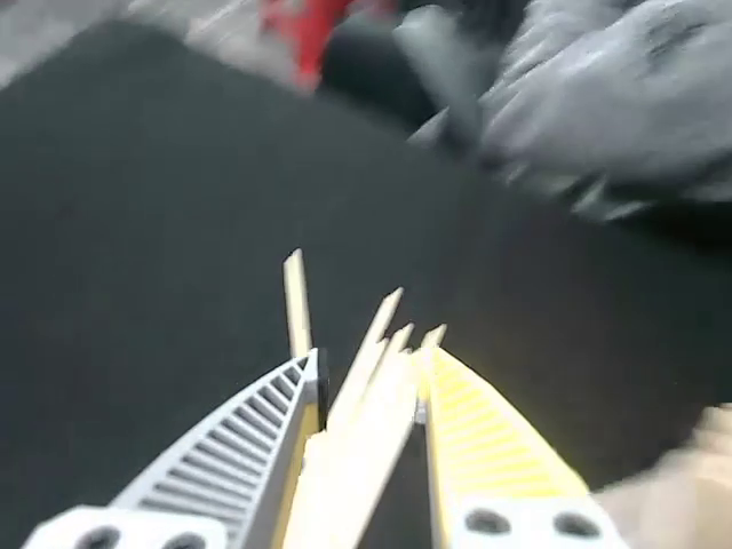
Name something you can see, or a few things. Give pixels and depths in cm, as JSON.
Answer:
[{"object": "chopsticks", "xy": [360, 422], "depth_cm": 30.5}]

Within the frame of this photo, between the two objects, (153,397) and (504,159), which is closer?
(153,397)

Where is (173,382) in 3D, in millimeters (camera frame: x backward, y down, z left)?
(-304, 67, 105)

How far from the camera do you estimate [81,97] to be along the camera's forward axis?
1.315ft

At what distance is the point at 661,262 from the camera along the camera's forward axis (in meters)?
0.385

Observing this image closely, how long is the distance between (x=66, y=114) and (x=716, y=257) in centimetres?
49.9

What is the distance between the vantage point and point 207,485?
83 mm

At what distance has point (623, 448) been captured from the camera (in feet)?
1.032

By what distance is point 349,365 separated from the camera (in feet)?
1.052

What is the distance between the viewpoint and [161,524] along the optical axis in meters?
0.071

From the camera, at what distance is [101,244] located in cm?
34.2

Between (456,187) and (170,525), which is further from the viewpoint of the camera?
(456,187)

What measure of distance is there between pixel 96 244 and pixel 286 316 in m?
0.134

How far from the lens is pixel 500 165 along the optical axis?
415 mm

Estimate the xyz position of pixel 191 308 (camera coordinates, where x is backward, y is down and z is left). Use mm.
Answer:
(-327, 25, 102)

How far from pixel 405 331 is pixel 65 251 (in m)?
0.225

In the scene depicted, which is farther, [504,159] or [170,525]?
[504,159]

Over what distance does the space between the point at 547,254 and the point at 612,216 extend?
70mm
